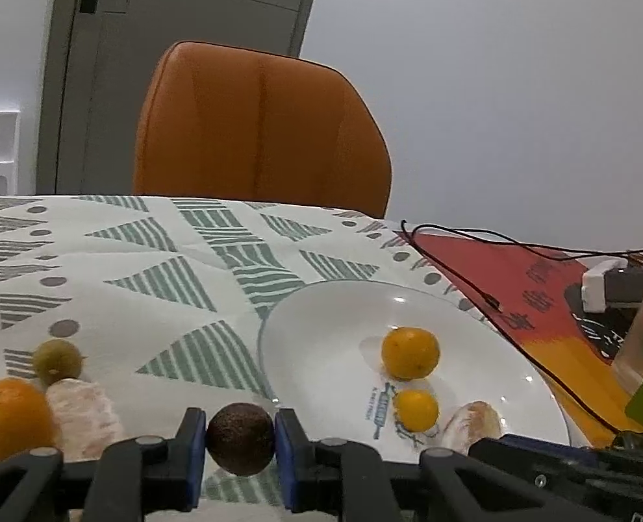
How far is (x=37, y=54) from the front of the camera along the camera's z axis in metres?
1.258

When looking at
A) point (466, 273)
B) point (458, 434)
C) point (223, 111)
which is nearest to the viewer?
point (458, 434)

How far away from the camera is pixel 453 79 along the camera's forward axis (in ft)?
3.686

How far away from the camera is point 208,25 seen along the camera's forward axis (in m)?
1.499

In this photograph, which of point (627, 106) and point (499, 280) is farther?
point (627, 106)

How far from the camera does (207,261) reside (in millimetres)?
384

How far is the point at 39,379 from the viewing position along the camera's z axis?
22.2 centimetres

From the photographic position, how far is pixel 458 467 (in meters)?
0.091

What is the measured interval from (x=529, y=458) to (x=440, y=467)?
101 mm

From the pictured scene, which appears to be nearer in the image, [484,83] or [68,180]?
[484,83]

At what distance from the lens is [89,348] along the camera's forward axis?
256 mm

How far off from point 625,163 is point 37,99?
5.318ft

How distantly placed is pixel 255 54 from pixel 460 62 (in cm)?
56.5

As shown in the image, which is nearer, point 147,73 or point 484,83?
point 484,83

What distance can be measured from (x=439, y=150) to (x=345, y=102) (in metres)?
0.414

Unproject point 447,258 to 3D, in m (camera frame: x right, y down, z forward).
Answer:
(0.157, -0.005, 0.588)

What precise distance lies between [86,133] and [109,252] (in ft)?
4.405

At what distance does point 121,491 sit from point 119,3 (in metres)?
1.638

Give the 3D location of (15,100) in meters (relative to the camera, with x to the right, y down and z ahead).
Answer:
(-0.967, -0.554, 1.288)

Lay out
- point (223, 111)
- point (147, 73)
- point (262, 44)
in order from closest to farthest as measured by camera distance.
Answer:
1. point (223, 111)
2. point (147, 73)
3. point (262, 44)

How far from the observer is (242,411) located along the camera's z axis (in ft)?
0.434

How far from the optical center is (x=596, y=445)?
336 millimetres

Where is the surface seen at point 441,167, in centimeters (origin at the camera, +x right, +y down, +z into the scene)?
(30.7, -23.7, 118.1)
